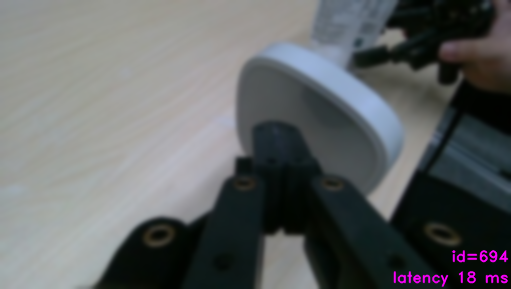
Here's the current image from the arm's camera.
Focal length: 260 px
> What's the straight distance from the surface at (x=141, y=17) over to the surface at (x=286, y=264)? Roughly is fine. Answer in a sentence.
The estimated distance from the surface at (x=286, y=264) to the surface at (x=141, y=17) is 16 inches.
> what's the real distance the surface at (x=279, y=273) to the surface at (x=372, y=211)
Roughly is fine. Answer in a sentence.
The straight-line distance between the surface at (x=279, y=273) and the surface at (x=372, y=211) is 7 inches.
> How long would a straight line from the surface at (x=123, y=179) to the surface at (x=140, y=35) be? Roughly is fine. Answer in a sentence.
The surface at (x=140, y=35) lies at a distance from the surface at (x=123, y=179) of about 9 inches.
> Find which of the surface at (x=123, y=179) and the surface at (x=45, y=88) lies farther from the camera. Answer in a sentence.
Of the surface at (x=123, y=179) and the surface at (x=45, y=88), the one with the larger depth is the surface at (x=45, y=88).
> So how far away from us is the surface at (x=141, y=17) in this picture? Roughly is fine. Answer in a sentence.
The surface at (x=141, y=17) has a depth from the camera of 16 inches.
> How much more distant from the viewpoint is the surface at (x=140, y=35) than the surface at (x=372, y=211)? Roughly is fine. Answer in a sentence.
The depth offset of the surface at (x=140, y=35) relative to the surface at (x=372, y=211) is 12 inches.
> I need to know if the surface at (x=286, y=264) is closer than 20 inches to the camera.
Yes
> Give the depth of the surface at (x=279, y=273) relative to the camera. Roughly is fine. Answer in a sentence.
The depth of the surface at (x=279, y=273) is 9 inches.
